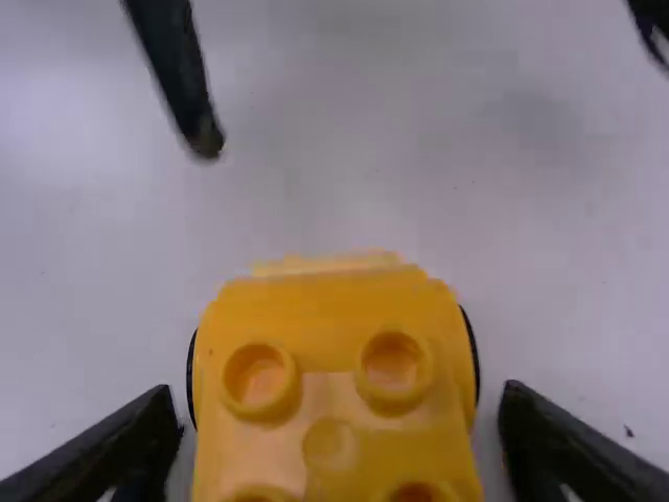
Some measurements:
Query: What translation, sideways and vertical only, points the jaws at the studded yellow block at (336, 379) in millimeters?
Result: left 1, up 24
